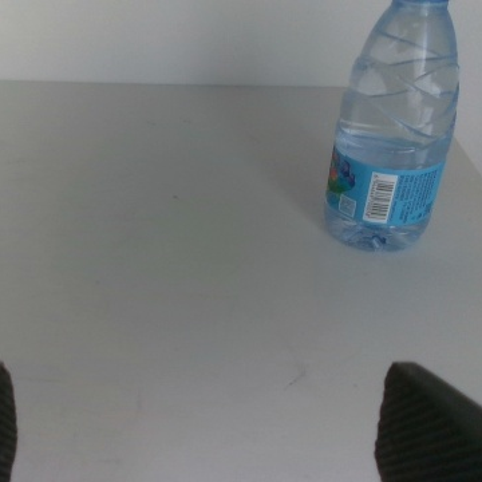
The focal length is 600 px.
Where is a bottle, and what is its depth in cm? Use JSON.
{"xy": [399, 101], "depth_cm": 32.9}
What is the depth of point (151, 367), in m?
0.320
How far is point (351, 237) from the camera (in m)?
0.385
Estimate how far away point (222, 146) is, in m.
0.525
